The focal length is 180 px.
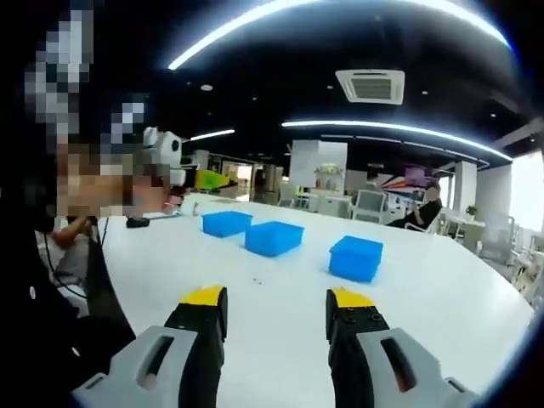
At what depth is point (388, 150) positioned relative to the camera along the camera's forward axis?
4196 mm

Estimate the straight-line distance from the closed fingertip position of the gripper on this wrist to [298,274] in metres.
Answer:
0.26

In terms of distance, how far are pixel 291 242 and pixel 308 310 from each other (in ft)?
0.89

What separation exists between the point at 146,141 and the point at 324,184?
419.7 centimetres

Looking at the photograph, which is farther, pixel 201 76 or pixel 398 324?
pixel 201 76

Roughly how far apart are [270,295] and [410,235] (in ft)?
2.78

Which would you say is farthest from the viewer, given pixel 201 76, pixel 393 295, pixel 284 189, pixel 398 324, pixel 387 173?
pixel 387 173

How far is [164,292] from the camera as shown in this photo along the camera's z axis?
232 millimetres

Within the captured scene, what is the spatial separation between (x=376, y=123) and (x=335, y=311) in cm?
403.8

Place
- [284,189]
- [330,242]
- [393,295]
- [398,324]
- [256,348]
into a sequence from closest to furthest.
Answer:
[256,348] → [398,324] → [393,295] → [330,242] → [284,189]

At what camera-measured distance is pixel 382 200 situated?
94.68 inches

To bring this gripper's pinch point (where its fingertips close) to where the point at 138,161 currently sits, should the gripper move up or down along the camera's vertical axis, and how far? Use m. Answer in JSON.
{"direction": "up", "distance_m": 0.132}

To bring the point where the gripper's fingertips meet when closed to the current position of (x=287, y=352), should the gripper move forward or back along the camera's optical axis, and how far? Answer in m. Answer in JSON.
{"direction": "forward", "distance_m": 0.033}

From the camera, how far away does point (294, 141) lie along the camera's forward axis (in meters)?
4.57

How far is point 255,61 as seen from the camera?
194.0cm

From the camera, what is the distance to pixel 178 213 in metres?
0.76

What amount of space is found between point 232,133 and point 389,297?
17.150ft

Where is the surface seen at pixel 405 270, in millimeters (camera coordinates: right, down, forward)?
(351, 180, 374)

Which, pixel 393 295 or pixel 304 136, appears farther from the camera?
pixel 304 136

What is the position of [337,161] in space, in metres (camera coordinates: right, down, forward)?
(1.512, -1.101, 4.181)

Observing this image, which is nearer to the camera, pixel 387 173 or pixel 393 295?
pixel 393 295

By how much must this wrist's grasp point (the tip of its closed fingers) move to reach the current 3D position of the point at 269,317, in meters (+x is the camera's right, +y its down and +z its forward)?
(-0.023, 0.110, 0.098)

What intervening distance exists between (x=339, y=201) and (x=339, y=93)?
6.595 feet

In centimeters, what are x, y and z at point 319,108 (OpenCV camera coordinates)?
(84.3, -194.6, 314.3)

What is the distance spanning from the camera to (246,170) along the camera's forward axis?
15.395ft

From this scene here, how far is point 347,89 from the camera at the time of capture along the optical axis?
2.12 meters

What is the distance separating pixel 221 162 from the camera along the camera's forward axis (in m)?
4.75
